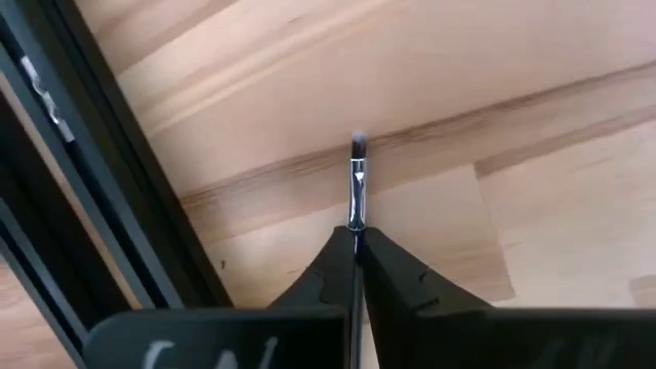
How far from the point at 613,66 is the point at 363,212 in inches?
2.78

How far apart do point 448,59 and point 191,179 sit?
86 mm

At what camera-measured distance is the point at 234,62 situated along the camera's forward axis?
0.095 meters

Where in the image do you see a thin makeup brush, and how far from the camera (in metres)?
[356, 190], 0.097 metres

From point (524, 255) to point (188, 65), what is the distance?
0.113 meters

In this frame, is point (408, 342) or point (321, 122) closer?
point (408, 342)

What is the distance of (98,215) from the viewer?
104mm

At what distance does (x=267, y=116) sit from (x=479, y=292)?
0.275 ft

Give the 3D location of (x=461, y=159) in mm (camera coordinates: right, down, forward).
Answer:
(36, -8, 90)

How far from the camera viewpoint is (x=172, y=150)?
10.8 cm

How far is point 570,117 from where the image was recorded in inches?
3.22

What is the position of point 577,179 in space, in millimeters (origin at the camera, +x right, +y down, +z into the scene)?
(65, -2, 86)

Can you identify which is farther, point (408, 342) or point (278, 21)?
point (278, 21)

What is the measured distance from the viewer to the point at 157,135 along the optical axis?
0.352ft

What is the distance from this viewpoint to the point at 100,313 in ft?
0.403

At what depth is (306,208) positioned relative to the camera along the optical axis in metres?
0.105

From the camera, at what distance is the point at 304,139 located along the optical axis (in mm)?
98

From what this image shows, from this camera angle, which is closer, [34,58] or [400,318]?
[400,318]
